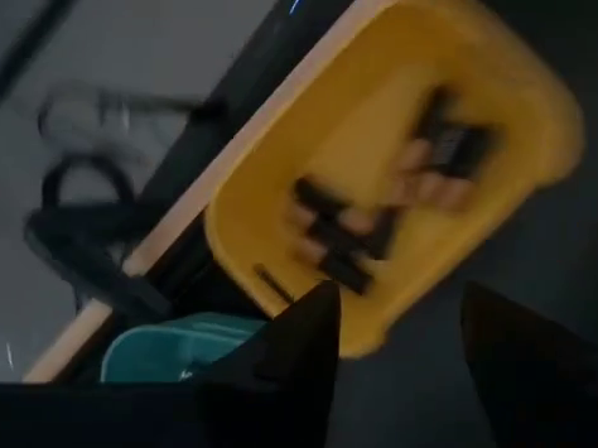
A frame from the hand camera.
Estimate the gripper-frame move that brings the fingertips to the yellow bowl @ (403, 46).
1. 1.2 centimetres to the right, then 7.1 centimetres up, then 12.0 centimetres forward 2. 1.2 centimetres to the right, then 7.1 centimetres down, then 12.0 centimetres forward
1.
